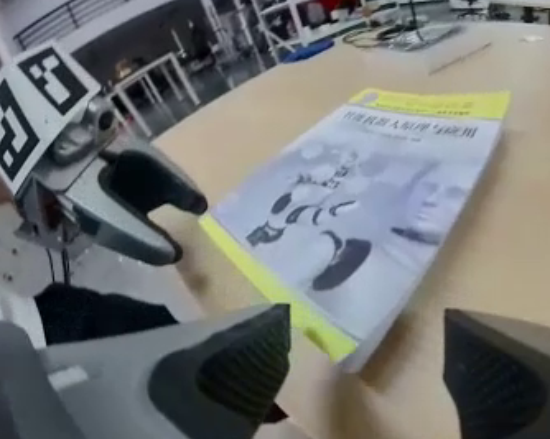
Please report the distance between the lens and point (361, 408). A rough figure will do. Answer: 0.10m.
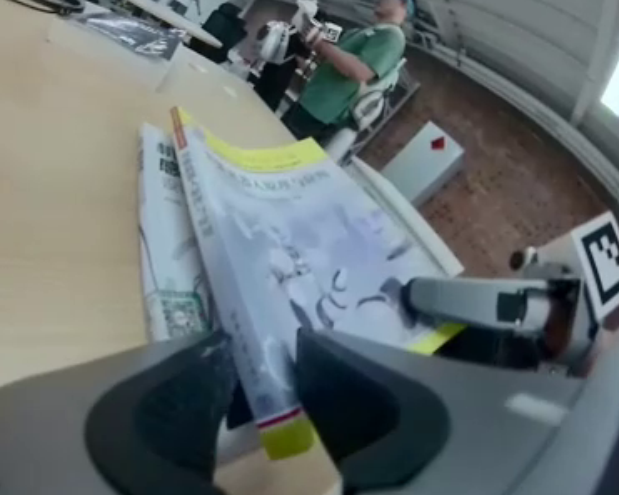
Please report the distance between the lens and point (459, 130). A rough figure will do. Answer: 2.92m.
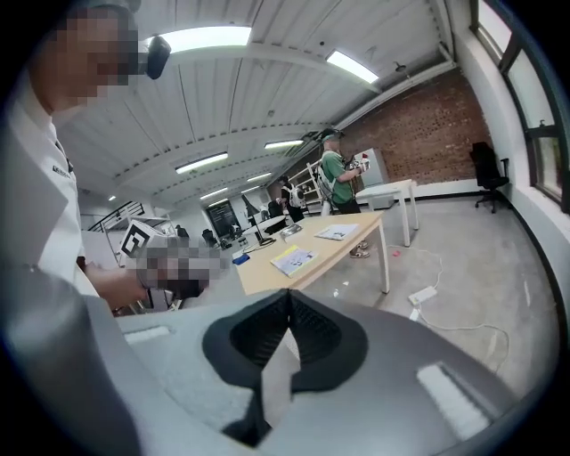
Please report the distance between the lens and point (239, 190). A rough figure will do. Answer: 5.59m.
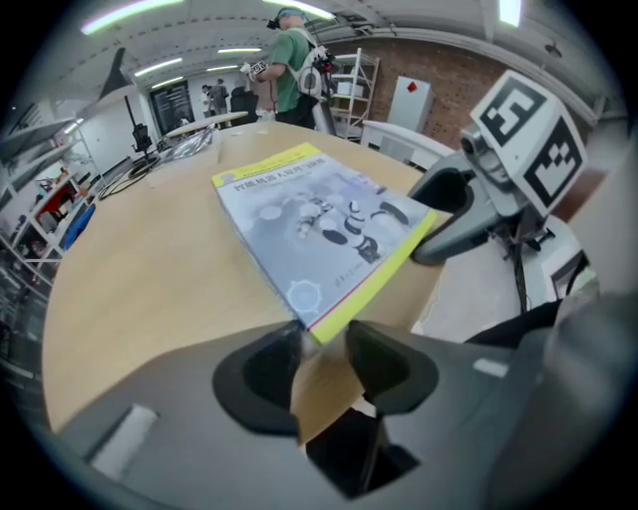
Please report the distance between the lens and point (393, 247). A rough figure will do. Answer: 0.13m.
